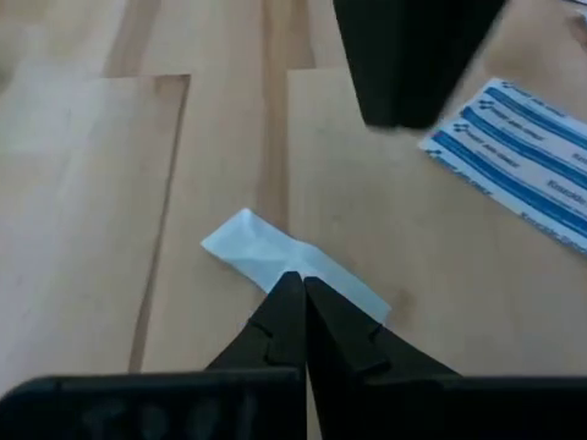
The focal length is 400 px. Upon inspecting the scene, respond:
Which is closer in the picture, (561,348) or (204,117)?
(561,348)

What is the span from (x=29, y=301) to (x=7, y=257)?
2.1 cm

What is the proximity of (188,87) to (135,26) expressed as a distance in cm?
6.0

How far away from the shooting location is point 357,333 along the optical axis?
73 mm

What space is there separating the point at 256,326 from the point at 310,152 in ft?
0.305

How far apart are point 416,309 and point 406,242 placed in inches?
0.90

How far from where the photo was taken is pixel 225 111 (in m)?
0.166

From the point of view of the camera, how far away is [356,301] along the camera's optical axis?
0.401 ft

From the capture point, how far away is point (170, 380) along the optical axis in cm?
3.5

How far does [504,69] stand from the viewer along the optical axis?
6.97 inches

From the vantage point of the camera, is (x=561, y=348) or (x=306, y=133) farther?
(x=306, y=133)

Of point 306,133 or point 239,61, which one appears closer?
point 306,133

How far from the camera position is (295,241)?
133 millimetres

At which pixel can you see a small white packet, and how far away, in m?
[265, 253], 0.131 m

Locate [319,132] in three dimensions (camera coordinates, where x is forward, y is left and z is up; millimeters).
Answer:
(159, -10, 35)

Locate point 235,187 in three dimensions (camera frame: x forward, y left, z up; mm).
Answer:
(145, 22, 12)

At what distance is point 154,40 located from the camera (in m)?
0.193

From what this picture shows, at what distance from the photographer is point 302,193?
0.471ft
